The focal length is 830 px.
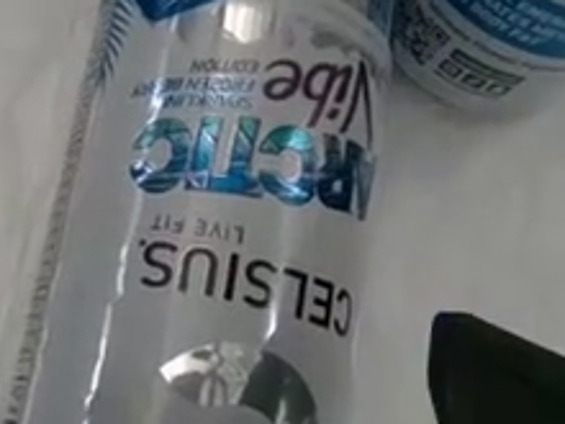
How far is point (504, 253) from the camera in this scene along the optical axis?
0.654 ft

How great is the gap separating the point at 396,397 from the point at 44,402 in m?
0.087

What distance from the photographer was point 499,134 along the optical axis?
0.207 meters

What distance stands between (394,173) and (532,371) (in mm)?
109

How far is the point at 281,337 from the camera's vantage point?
12.3 centimetres

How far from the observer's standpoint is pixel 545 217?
0.204 metres

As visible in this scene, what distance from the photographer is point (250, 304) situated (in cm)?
12.2

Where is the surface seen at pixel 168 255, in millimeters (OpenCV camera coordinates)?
(-17, 6, 122)

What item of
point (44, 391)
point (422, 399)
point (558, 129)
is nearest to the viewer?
point (44, 391)

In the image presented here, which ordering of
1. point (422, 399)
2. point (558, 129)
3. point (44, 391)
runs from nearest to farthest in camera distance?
point (44, 391)
point (422, 399)
point (558, 129)

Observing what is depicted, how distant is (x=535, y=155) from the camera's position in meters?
0.208

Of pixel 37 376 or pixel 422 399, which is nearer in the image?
pixel 37 376

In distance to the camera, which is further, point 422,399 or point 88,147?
point 422,399

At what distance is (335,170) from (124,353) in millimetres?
43

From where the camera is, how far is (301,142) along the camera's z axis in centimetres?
13.1

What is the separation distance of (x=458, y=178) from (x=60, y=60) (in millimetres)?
96

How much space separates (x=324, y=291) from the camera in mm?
129

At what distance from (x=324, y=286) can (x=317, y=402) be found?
1.7 centimetres

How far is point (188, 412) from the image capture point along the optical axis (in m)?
0.117

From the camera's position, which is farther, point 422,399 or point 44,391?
point 422,399

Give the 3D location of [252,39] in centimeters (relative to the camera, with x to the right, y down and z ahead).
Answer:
(-0.5, -2.7, 13.2)

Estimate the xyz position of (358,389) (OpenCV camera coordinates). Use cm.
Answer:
(1.5, 3.8, 18.2)

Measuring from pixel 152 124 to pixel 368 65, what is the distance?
0.039 meters
